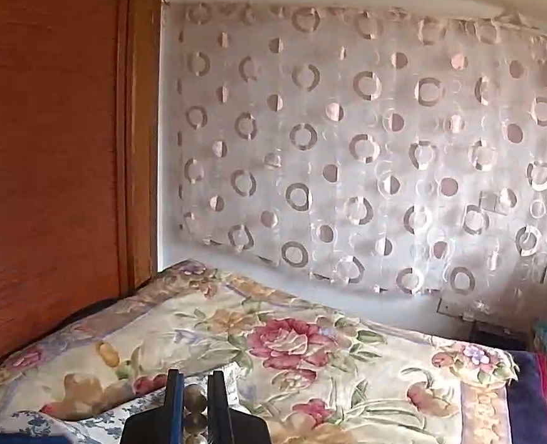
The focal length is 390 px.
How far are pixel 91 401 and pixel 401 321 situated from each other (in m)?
1.715

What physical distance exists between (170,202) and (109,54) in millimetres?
1339

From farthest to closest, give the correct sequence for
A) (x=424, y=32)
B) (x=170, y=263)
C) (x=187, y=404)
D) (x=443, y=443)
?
(x=170, y=263) → (x=424, y=32) → (x=443, y=443) → (x=187, y=404)

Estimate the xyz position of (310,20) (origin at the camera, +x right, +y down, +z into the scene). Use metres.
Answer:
(0.243, -1.082, 1.868)

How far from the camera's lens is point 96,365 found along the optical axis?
0.842m

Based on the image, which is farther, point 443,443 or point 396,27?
point 396,27

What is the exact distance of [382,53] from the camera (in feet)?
5.862

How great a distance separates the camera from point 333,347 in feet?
3.802

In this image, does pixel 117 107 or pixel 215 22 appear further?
pixel 215 22

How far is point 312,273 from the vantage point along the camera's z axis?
2.159 m

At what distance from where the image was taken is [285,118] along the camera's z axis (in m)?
2.037

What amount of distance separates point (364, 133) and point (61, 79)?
1428 millimetres

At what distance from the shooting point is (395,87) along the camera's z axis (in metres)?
1.806

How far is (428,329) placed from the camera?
1.980m

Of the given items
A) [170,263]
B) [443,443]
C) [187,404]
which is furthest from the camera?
[170,263]

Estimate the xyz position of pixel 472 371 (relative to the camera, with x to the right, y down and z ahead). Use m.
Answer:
(0.672, 0.441, 1.075)

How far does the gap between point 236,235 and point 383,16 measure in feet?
4.948

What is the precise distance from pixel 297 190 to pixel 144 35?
1258 millimetres

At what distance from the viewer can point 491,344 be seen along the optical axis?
175.5 cm

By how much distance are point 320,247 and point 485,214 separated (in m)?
0.926

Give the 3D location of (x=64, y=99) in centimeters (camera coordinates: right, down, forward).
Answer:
(-59.6, -39.5, 99.7)

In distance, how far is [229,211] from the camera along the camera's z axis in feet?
7.417
